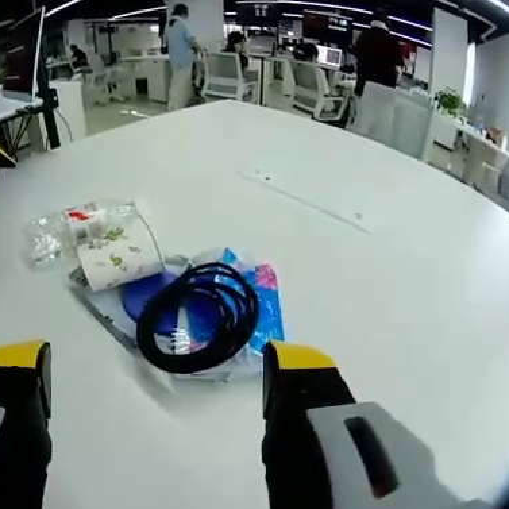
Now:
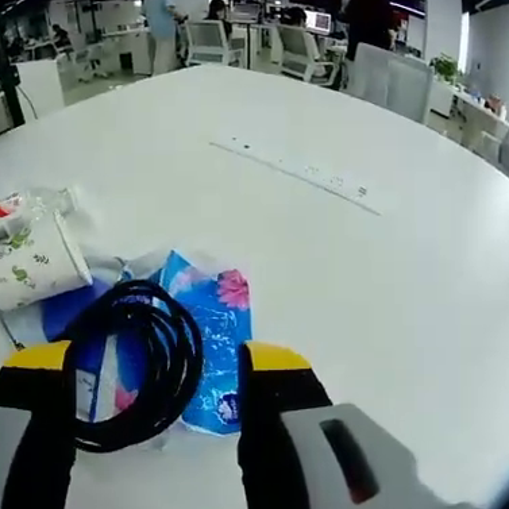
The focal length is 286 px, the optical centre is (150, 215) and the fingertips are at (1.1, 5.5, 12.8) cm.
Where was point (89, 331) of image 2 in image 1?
[166, 306]
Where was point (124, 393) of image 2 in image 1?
[196, 343]
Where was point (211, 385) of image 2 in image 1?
[260, 335]
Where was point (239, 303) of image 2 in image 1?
[270, 285]
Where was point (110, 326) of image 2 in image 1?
[182, 301]
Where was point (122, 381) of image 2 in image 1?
[194, 336]
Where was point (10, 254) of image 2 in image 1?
[107, 245]
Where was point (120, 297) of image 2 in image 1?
[194, 278]
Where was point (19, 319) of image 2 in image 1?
[105, 297]
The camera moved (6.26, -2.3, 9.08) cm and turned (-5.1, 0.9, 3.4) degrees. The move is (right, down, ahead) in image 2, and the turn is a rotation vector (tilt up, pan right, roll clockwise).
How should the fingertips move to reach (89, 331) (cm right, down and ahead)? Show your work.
Match in image 1: (166, 306)
Lens distortion: too large to triangulate
Depth by eye ≈ 18.6 cm
Right of the camera ≈ -4.3 cm
Down from the camera ≈ 8.1 cm
Offset = (right, down, depth) - fingertips = (-4.3, 8.1, 18.6) - (1.1, 5.5, 12.8) = (-5.4, 2.6, 5.8) cm
Is that point where the fingertips would close? no
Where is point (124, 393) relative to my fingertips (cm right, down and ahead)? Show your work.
Match in image 1: (196, 343)
Lens distortion: too large to triangulate
Depth by eye ≈ 16.1 cm
Right of the camera ≈ -1.7 cm
Down from the camera ≈ 11.7 cm
Offset = (right, down, depth) - fingertips = (-1.7, 11.7, 16.1) - (1.1, 5.5, 12.8) = (-2.8, 6.2, 3.3) cm
Is that point where the fingertips would close? no
